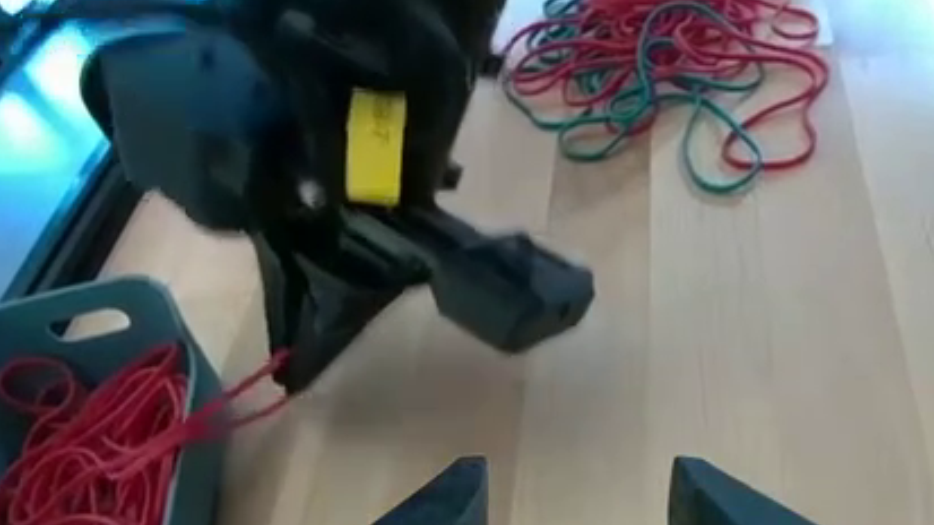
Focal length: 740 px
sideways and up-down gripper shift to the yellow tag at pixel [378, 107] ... left 5 centimeters; up 5 centimeters
